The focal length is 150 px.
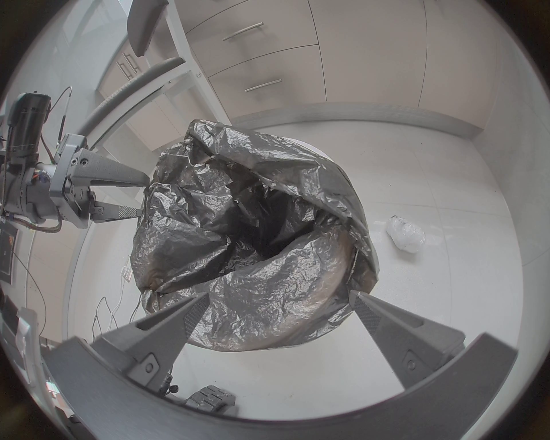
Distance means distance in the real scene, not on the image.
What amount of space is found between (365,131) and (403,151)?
17.8 cm

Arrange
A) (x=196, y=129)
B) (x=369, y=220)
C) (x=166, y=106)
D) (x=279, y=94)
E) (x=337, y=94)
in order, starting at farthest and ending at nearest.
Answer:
(x=166, y=106) > (x=279, y=94) > (x=337, y=94) > (x=369, y=220) > (x=196, y=129)

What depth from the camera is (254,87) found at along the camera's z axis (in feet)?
1.497

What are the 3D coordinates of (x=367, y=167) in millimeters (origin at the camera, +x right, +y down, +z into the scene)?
(289, -163, 408)

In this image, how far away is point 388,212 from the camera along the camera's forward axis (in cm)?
32.6

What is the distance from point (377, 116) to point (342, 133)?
21.2 cm

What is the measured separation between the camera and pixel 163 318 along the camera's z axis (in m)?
0.053

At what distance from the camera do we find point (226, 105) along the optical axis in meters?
0.556

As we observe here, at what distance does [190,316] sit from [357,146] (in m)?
0.615

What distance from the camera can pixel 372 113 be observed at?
49.0cm

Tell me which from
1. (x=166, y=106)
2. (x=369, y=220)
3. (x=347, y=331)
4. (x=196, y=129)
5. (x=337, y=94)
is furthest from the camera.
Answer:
(x=166, y=106)

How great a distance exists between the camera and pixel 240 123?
0.703 meters

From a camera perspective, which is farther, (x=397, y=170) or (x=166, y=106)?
(x=166, y=106)

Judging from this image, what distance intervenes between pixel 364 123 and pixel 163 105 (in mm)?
1012

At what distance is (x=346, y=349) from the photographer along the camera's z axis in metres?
0.218

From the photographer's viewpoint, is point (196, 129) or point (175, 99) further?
point (175, 99)

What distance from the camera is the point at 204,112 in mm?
595

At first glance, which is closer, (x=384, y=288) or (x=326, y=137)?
(x=384, y=288)

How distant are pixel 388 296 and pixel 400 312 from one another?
28.6 cm

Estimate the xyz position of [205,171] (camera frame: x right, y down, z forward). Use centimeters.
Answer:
(-7.4, -5.1, 14.4)

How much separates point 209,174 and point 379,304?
175 millimetres

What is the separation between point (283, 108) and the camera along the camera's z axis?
58.8cm

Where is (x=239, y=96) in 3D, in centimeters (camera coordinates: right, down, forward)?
(-15.2, -52.6, 51.2)
